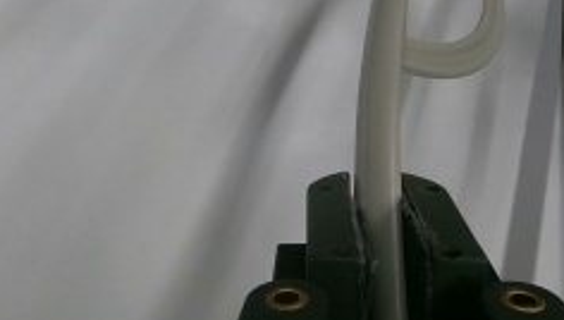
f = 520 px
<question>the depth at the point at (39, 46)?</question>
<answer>20.2 cm</answer>
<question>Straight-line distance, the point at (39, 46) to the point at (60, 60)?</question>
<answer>1.1 cm</answer>
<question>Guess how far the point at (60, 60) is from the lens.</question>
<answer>19.9 cm</answer>
